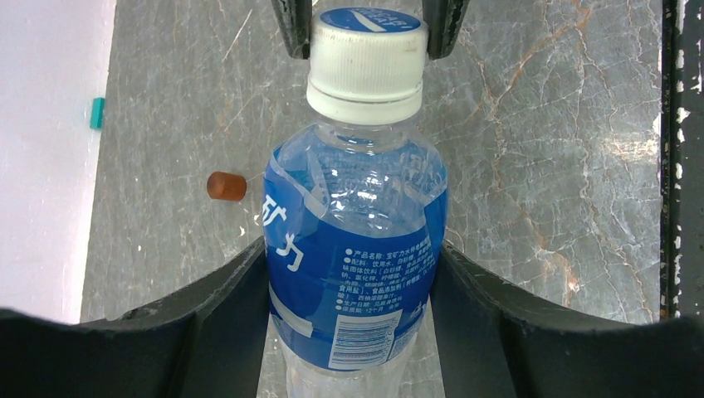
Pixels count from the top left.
Prompt: I'd like the distance from the camera to the spot at 26,165. I need it in cm. Just the number.
Response: 52.0

Prompt: What depth does the camera see the spot at 575,168 at? I need it in cm. Just the number.
Response: 23.2

Prompt: Does the gap between the lens and the spot at 197,149 exceed 58 cm? Yes or no?
Response: No.

Prompt: Estimate depth: the spot at 586,270. I need it in cm. Just the number.
Response: 22.4

Prompt: distance the spot at 586,270 and the spot at 575,168
I need it in cm. Just the number.
Response: 6.5

Prompt: The spot at 38,83 nearer to the lens than the spot at 639,306? Yes or no?
Response: No.

Prompt: Guess how far the spot at 334,313 is from the lens. I need it in cm. Just the number.
Response: 10.9

